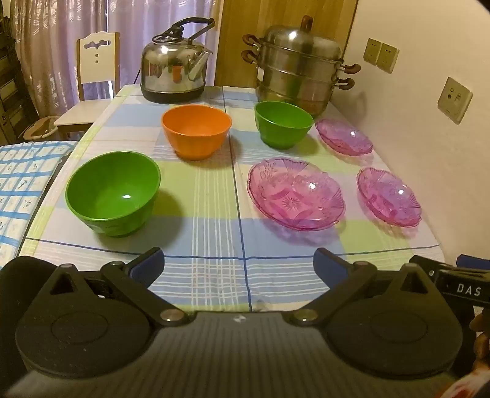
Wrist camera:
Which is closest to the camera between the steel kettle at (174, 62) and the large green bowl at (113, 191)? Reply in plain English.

The large green bowl sits closer.

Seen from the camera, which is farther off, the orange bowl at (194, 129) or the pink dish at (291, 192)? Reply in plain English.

Probably the orange bowl.

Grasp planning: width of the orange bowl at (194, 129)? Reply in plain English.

roughly 123 millimeters

